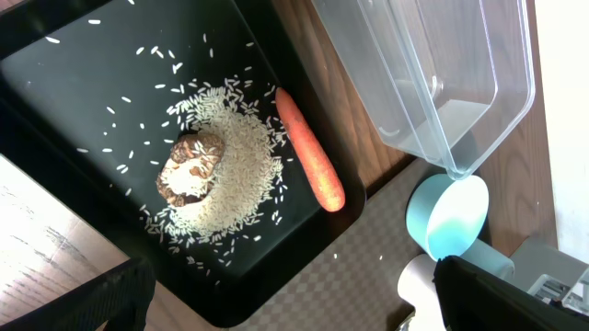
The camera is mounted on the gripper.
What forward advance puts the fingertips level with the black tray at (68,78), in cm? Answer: 13.2 centimetres
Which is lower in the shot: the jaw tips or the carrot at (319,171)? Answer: the jaw tips
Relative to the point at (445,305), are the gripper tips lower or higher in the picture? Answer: higher
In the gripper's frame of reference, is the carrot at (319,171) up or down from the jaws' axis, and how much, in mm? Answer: 59 millimetres down
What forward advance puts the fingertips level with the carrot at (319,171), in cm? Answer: 18.4 centimetres
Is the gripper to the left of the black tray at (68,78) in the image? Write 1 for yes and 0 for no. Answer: 0
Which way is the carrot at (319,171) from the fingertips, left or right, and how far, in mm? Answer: 22 millimetres right
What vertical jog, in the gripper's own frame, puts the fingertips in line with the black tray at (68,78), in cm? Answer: 3.8 centimetres up
